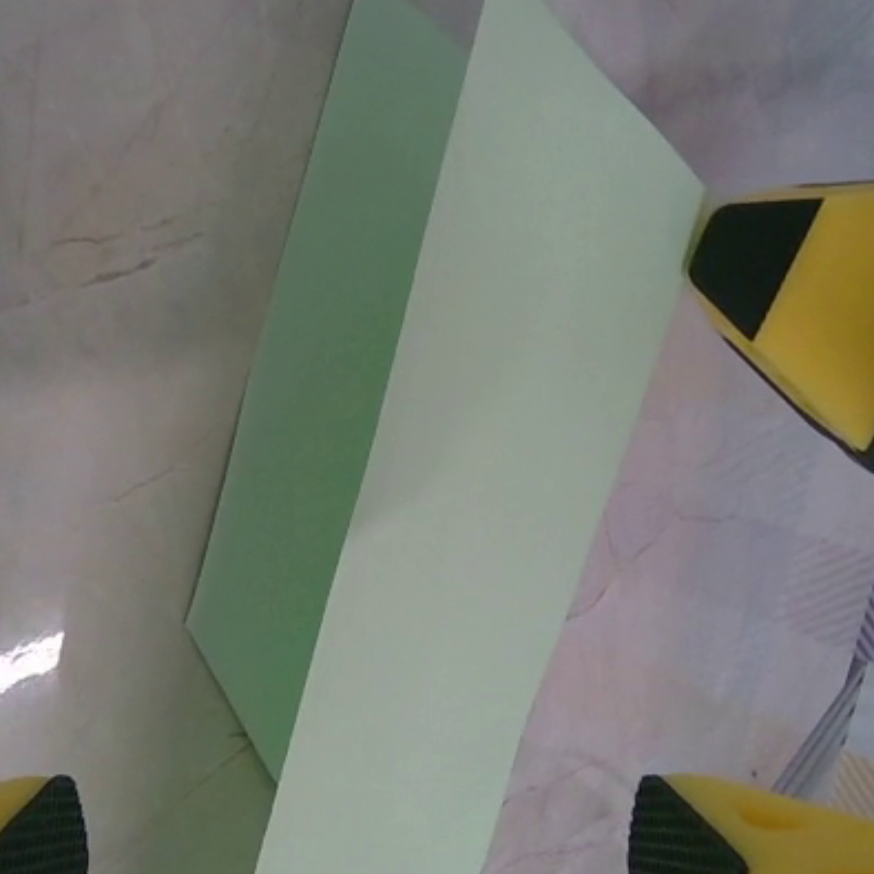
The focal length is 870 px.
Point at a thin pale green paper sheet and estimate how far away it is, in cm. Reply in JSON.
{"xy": [308, 417], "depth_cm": 11.7}
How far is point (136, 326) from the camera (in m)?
0.106
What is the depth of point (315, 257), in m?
0.118
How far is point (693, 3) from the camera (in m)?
0.187
